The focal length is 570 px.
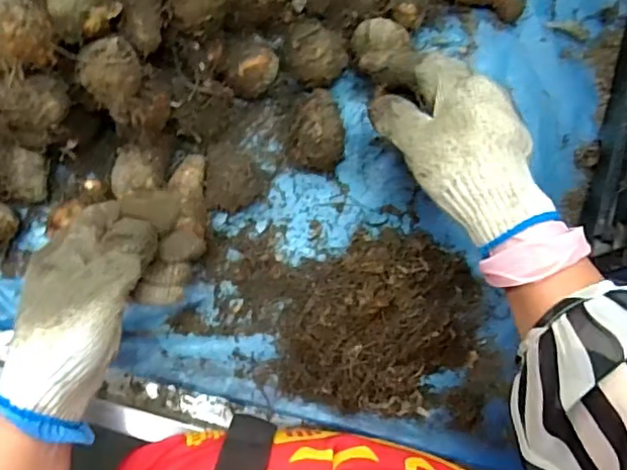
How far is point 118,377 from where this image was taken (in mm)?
445

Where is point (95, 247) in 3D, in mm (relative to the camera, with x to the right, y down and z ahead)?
(-136, 8, 350)

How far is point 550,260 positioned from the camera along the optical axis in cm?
32.8

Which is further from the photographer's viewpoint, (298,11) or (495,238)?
(298,11)

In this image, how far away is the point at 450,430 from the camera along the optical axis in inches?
18.19

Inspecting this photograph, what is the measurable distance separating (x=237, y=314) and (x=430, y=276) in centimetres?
15.9

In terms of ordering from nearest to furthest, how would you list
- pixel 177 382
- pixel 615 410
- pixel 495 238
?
pixel 615 410 < pixel 495 238 < pixel 177 382

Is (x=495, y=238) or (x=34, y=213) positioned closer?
(x=495, y=238)

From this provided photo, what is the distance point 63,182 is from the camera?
46.6cm

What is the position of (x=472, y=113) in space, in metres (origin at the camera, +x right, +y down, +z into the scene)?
(0.096, -0.072, 0.352)

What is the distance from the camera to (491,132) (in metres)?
0.350

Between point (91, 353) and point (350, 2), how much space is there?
33.5 centimetres

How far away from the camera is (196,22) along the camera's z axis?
39.6cm

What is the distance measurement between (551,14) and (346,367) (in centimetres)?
35.5

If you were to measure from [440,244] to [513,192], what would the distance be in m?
0.143

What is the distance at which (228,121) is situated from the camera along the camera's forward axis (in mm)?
468

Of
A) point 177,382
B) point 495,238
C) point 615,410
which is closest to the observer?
point 615,410

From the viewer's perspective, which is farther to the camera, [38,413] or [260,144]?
[260,144]

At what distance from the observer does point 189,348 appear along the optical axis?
45.3 centimetres

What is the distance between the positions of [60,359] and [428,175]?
248 mm

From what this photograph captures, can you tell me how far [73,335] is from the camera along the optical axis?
32.5cm

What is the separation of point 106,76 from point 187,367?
22.6cm

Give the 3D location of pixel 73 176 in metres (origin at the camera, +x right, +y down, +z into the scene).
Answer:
(-0.198, -0.047, 0.467)
